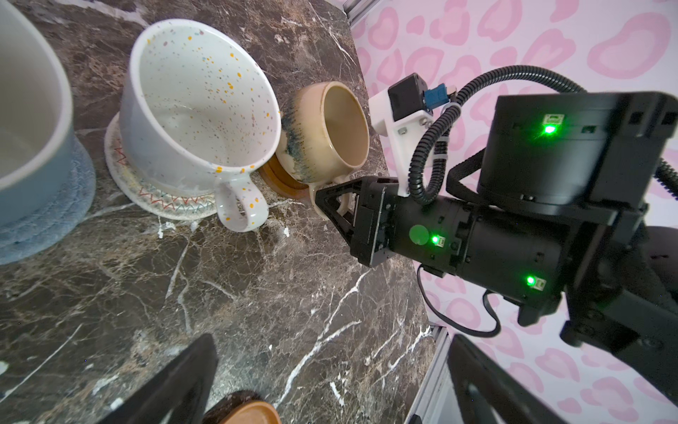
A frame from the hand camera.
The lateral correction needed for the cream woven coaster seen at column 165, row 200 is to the left.
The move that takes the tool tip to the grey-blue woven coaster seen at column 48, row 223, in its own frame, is 7.1 inches to the left, 0.5 inches up and 2.9 inches forward.
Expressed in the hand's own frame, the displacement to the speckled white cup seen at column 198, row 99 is 4.5 inches to the left, 3.0 inches up and 6.7 inches forward.
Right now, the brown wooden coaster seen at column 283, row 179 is 8.3 inches from the gripper tips.
